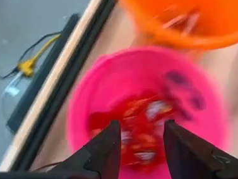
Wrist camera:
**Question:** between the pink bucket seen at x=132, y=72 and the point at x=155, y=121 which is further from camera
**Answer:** the point at x=155, y=121

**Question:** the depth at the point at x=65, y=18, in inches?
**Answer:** 50.1 inches

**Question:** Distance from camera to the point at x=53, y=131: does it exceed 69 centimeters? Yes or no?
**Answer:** no

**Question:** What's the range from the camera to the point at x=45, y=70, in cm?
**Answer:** 67.0 centimeters

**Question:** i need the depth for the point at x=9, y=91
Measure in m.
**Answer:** 1.171 meters

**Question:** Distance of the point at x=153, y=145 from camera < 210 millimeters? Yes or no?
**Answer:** no

